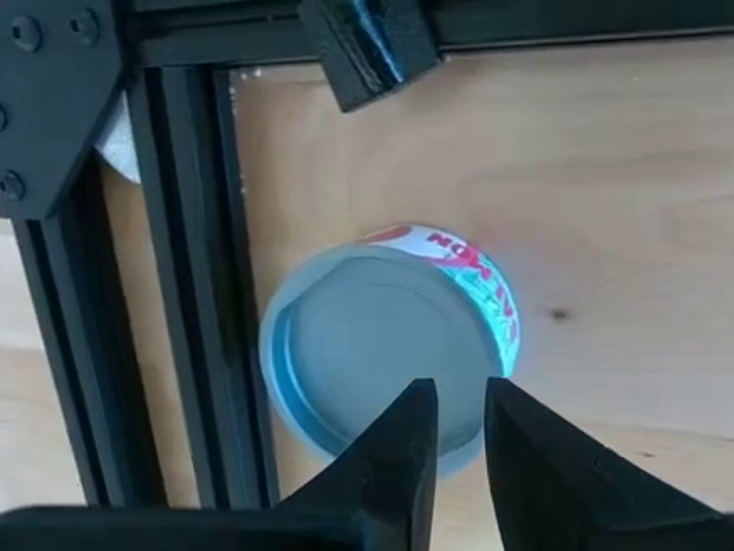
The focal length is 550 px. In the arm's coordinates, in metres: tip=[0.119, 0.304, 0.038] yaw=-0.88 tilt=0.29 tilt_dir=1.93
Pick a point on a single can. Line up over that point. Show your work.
Single can: at (388, 362)
Where the gripper would land: (473, 365)
Offset right in the image ≈ -0.022 m
Offset up in the image ≈ -0.003 m
Image right, in the arm's axes = (cos(yaw), sin(yaw)) = (cos(-0.88), sin(-0.88)) = (0.637, -0.771)
Image up, in the arm's axes = (-sin(yaw), cos(yaw)) = (0.771, 0.637)
Move = offset right × image right + offset up × image up = -0.022 × (0.637, -0.771) + (-0.003) × (0.771, 0.637) = (-0.016, 0.015) m
New position = tip + move = (0.119, 0.304) + (-0.016, 0.015) = (0.103, 0.319) m
Length of the move = √((-0.016)² + 0.015²) = 0.022 m
Lined up to begin with (within 0.02 m)? 0.022 ≥ 0.02, so no
